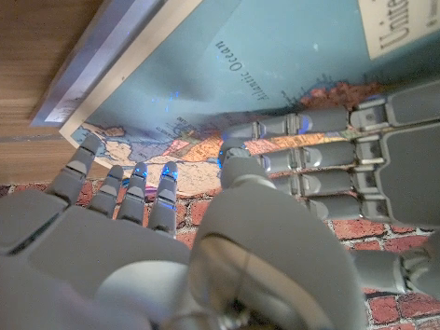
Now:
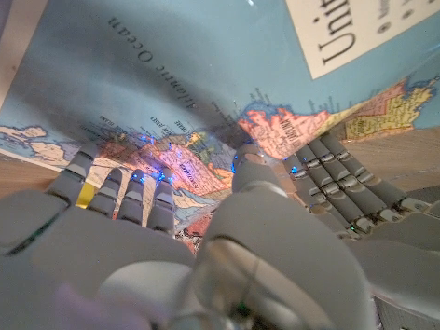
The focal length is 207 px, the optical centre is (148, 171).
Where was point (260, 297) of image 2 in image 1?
on the gripper
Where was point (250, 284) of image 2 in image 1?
on the gripper
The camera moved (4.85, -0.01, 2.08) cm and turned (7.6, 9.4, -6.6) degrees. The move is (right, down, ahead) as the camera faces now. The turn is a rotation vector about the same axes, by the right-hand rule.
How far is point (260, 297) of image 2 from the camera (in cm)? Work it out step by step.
Match in image 1: it moves with the camera, so can't triangulate
Depth ≈ 4.6 cm
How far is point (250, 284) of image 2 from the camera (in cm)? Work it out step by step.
Match in image 1: it moves with the camera, so can't triangulate
Depth ≈ 4.7 cm
